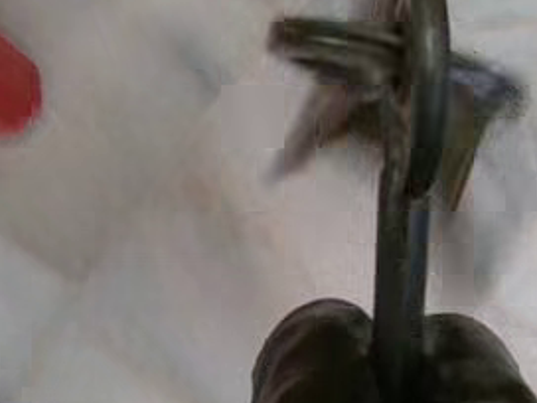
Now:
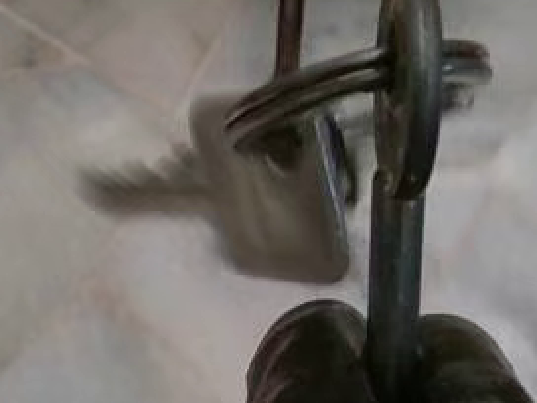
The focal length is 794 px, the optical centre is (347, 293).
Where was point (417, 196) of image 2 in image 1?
on the gripper
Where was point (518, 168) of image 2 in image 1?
out of view
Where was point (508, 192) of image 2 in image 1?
out of view
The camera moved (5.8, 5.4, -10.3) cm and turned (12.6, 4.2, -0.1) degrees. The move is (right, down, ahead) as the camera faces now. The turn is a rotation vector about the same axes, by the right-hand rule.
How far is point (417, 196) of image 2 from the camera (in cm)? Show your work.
In image 1: it moves with the camera, so can't triangulate
Depth ≈ 8.0 cm
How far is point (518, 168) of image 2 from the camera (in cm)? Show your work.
In image 1: out of view, so can't triangulate
Depth ≈ 81.2 cm
